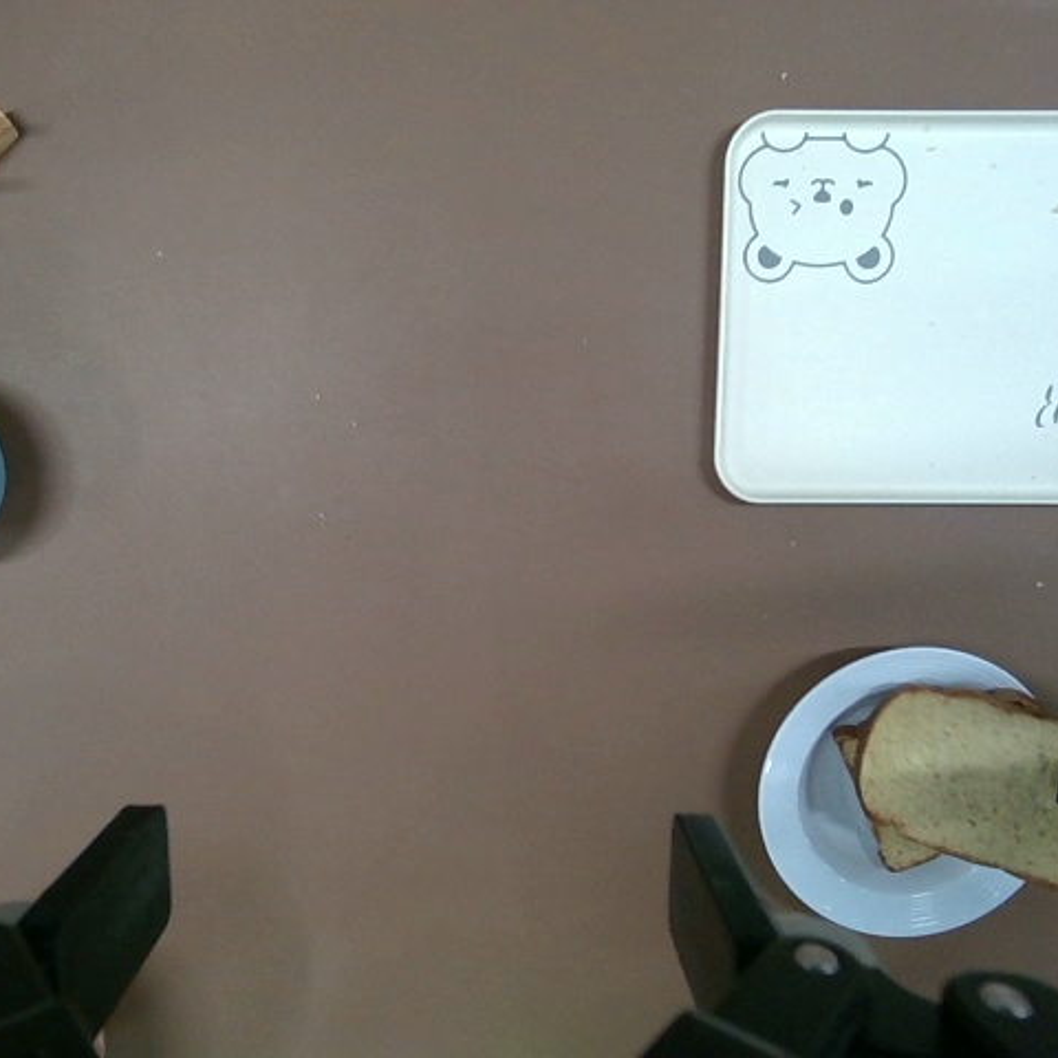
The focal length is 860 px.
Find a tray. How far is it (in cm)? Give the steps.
Pixel: (948, 281)
Endpoints: (944, 113), (944, 501)
Size in pixels = 501 - 113 = 388 px
True size: about 26.8 cm
Depth = focal length * true size / size in pixels = 860 * 26.8 / 388 = 59.4 cm
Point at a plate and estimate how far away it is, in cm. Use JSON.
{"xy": [823, 847], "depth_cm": 63.0}
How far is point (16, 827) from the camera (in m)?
0.66
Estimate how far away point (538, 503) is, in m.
0.62
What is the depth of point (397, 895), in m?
0.66
